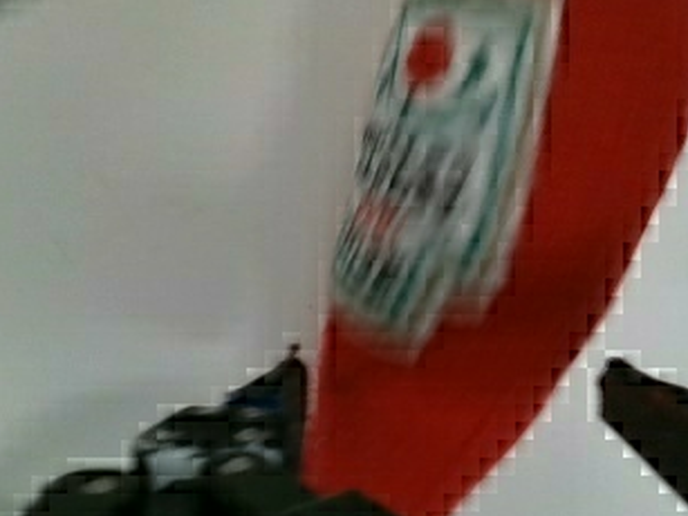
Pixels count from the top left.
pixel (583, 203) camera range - 17.4 centimetres
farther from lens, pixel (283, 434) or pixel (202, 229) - pixel (202, 229)
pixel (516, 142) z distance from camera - 16.2 centimetres
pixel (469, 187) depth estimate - 16.3 centimetres
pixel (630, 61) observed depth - 17.4 centimetres
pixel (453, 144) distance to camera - 16.2 centimetres
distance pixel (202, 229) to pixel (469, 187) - 7.1 centimetres
